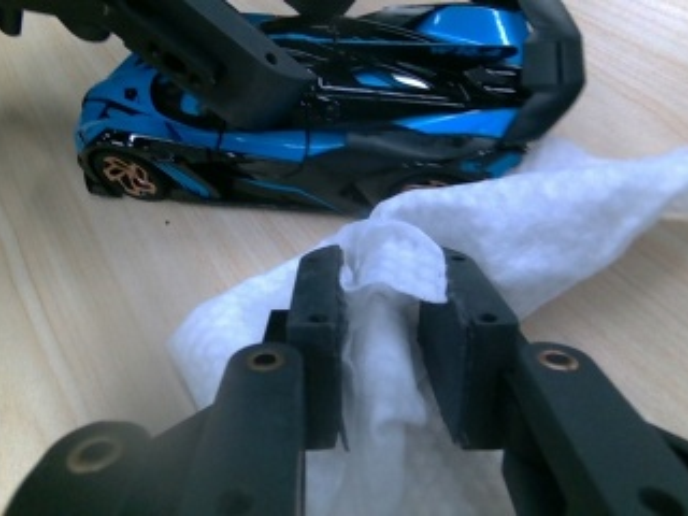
- the white wipe at x=553, y=226 range from camera: 0.08 meters
- closer one (pixel x=106, y=155, pixel x=491, y=420): pixel x=491, y=420
- sensor-to-pixel x=166, y=284 distance: 0.13 meters
- the white wipe at x=553, y=226 ↔ pixel x=456, y=29 distance: 0.08 meters
